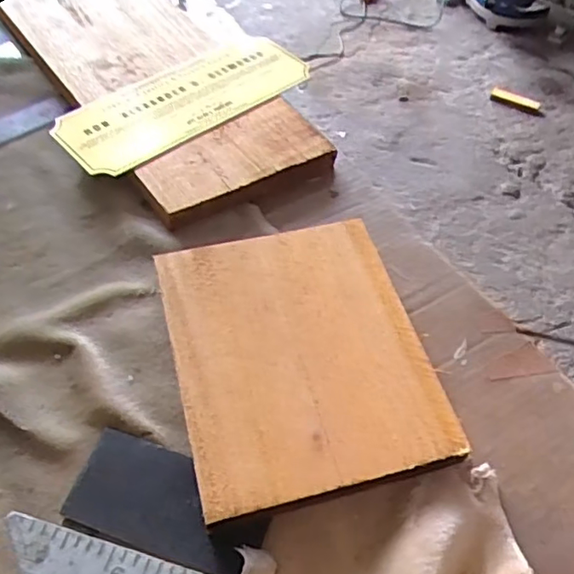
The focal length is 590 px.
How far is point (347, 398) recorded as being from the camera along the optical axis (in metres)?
0.334

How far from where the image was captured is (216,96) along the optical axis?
0.499 m

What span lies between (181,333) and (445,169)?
139.8 centimetres

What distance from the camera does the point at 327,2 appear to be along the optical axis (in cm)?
211.9

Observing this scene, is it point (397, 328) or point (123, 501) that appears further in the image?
point (397, 328)

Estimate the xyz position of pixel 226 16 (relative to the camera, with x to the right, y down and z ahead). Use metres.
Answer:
(-0.207, -0.921, 2.018)

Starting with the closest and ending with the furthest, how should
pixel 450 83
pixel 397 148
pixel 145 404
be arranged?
pixel 145 404, pixel 397 148, pixel 450 83

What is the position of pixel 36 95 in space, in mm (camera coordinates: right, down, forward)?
(-225, -171, 531)

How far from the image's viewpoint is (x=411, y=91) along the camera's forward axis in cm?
180.7

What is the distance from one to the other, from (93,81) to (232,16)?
1683mm

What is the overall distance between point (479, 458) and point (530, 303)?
1.128 m

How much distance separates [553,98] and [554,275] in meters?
0.718

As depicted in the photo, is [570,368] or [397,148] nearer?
[570,368]

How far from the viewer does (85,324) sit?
0.375 m

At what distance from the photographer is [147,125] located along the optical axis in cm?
47.3

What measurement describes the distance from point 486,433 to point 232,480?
0.152 m

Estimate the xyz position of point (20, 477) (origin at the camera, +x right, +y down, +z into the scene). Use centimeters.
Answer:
(-14.2, 10.2, 31.6)

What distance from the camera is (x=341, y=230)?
40.6cm

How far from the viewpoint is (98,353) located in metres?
0.362

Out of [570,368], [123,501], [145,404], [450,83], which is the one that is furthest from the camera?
[450,83]

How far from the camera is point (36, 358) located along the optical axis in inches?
14.12

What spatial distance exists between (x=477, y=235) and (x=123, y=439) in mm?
1273
